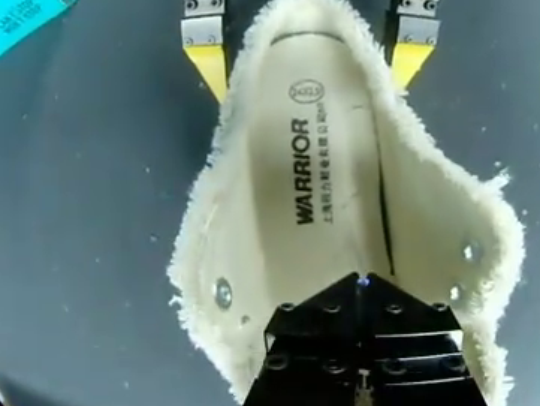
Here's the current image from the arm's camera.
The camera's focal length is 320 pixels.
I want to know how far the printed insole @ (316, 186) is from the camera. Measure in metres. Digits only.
0.152
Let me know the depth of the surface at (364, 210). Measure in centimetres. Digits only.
15.0
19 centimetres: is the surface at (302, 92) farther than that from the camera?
no
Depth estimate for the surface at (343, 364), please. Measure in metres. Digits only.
0.070
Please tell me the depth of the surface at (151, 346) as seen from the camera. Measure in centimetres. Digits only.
19.2
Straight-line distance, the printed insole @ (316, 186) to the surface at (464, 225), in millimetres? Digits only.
78
